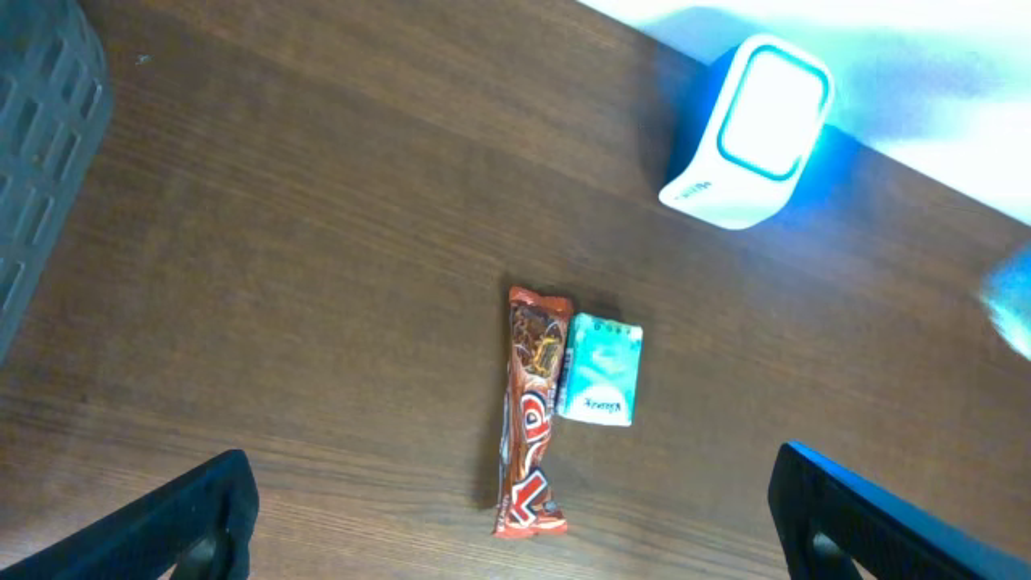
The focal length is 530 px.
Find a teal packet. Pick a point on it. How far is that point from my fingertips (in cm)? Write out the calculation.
Where the fingertips would meet: pixel (512, 476), depth ~ 9.5 cm
Teal packet: pixel (603, 348), depth ~ 37.8 cm
Ahead = object depth - fingertip depth = 37.8 - 9.5 = 28.3 cm
Right of the fingertips ~ 6.3 cm
Down from the fingertips ~ 0.7 cm
Total distance = sqrt(ahead**2 + right**2 + down**2) = sqrt(28.3**2 + 6.3**2 + 0.7**2) = 29.0 cm
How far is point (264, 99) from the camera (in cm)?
35.8
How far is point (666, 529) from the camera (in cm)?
41.5
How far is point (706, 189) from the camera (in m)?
0.406
